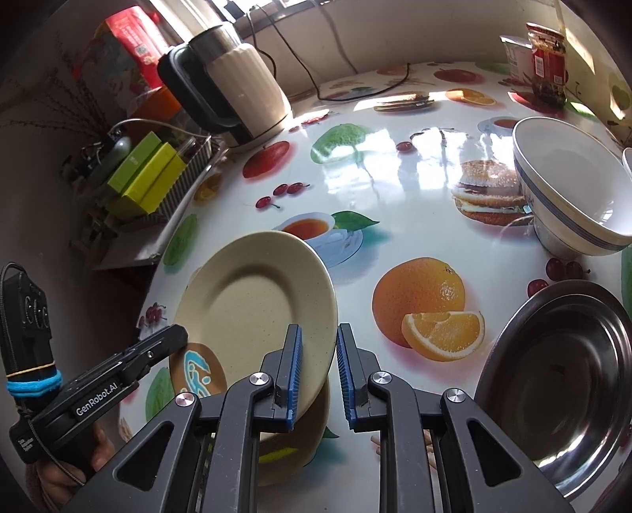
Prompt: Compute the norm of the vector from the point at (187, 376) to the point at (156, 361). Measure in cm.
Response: Approximately 2.7 cm.

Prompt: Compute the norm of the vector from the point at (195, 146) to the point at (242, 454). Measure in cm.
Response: Approximately 58.7 cm.

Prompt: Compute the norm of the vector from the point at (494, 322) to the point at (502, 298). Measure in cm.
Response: Approximately 1.8 cm.

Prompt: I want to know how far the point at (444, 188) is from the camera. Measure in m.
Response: Approximately 0.182 m.

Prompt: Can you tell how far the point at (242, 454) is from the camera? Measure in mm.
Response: Approximately 46 mm.

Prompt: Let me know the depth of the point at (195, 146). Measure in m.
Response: Approximately 0.459 m.

